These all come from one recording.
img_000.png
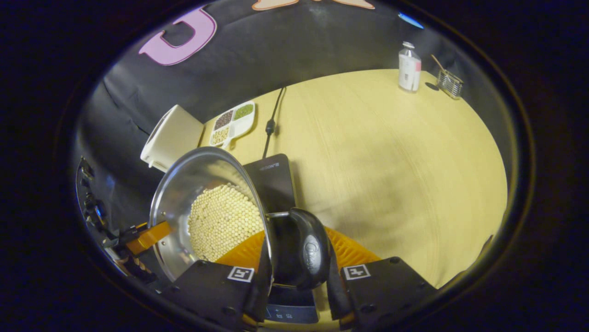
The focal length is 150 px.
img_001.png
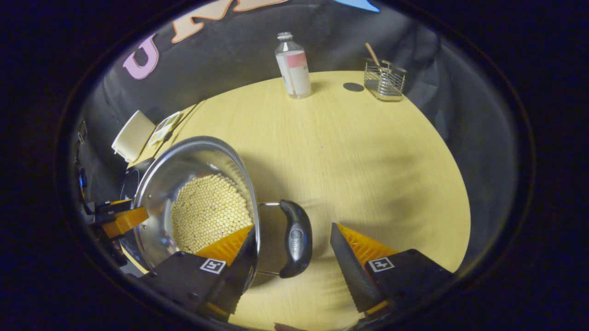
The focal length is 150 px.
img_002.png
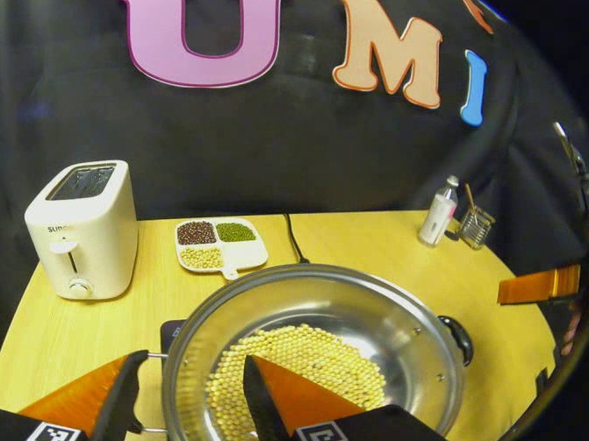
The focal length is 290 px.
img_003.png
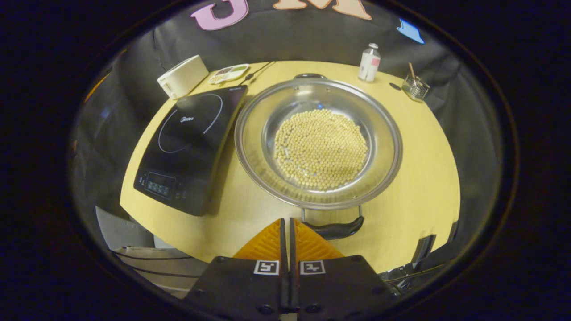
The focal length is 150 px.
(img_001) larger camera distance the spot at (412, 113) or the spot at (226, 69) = The spot at (226, 69)
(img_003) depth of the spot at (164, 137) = 24 cm
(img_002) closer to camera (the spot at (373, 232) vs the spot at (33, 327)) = The spot at (33, 327)
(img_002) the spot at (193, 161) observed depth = 48 cm
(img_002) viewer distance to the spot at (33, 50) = 23 cm
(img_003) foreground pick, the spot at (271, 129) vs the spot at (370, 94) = The spot at (271, 129)
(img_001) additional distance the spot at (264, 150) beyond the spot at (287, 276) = 16 cm
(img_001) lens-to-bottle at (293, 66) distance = 24 cm
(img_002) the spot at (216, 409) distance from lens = 18 cm
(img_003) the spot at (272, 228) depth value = 12 cm
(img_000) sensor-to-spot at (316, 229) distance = 11 cm
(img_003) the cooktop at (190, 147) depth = 23 cm
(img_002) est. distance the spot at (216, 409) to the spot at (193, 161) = 45 cm
